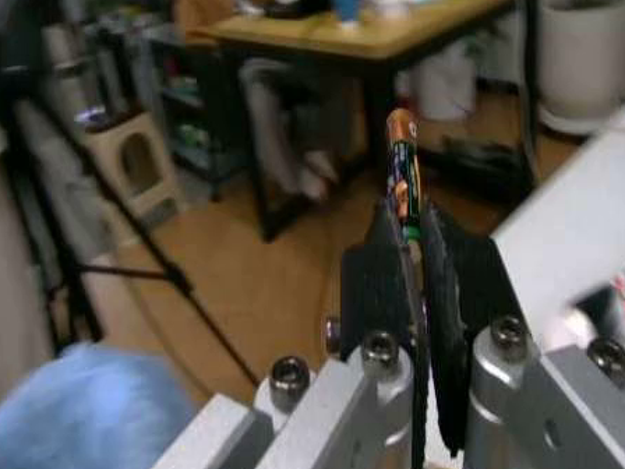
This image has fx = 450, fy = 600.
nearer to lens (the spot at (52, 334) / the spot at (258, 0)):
spot at (52, 334)
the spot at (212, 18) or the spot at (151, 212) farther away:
spot at (151, 212)
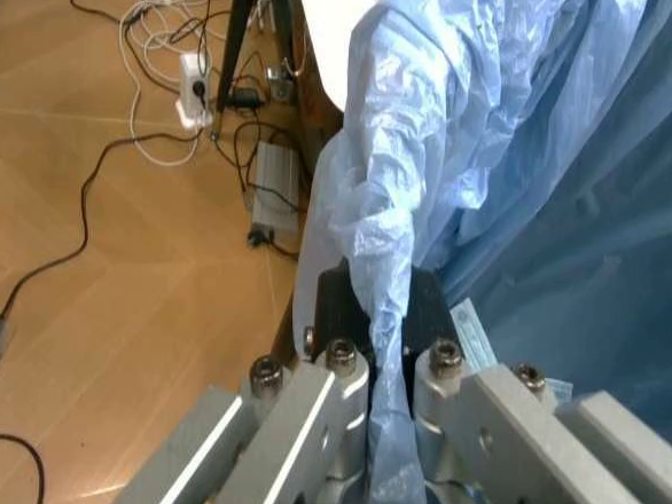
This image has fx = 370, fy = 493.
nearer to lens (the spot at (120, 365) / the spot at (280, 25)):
spot at (120, 365)
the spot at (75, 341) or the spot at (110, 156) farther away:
spot at (110, 156)
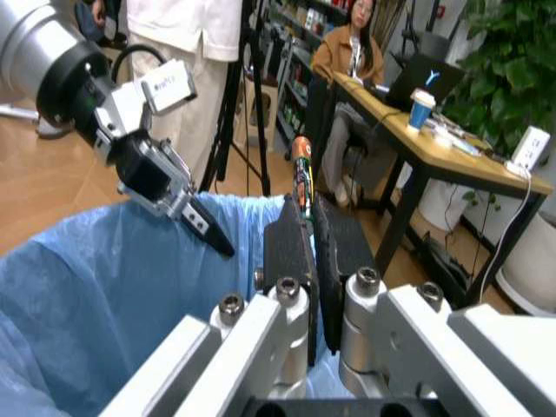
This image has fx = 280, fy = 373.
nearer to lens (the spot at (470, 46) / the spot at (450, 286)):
spot at (450, 286)
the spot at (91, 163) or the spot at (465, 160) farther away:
spot at (91, 163)
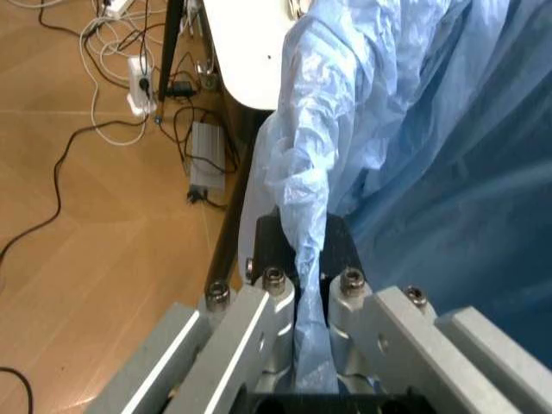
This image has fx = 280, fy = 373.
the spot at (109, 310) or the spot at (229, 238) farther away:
spot at (109, 310)
